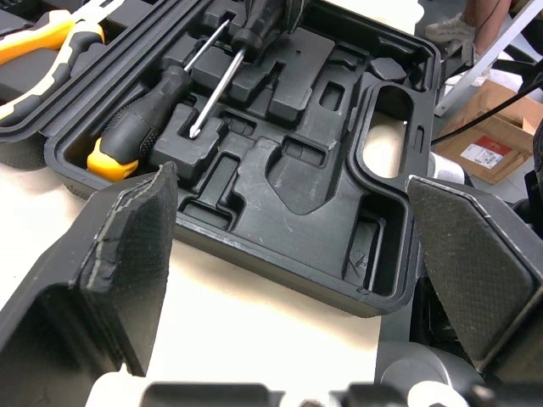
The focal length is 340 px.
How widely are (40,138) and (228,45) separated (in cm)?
14.2

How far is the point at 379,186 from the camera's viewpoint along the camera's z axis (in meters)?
0.192

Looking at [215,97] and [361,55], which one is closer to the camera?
[215,97]

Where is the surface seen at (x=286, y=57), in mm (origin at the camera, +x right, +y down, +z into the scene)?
(10, -107, 243)

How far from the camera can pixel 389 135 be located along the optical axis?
0.800ft

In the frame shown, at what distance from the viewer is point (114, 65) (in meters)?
0.198

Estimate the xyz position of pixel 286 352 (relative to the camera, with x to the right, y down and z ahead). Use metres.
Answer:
(0.007, 0.070, 0.157)

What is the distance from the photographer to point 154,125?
187 mm

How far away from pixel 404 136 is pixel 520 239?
0.197 meters

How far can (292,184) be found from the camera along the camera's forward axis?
19.7 centimetres

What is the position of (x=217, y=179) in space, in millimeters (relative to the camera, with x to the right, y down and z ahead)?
(-30, -13, 186)

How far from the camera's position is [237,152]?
19.9 centimetres

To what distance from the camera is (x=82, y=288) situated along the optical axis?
2.12 inches

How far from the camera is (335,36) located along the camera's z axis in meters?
0.282

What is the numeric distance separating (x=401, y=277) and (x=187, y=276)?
10.8 cm

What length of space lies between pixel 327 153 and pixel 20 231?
17.7 cm

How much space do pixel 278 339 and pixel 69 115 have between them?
0.157 meters

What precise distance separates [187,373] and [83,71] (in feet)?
0.553

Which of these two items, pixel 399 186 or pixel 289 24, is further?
pixel 289 24

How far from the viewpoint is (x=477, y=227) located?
0.069m

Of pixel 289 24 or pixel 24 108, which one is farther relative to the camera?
pixel 289 24

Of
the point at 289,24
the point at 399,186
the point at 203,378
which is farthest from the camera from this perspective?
the point at 289,24

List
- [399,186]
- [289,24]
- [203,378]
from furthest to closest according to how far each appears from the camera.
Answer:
1. [289,24]
2. [399,186]
3. [203,378]
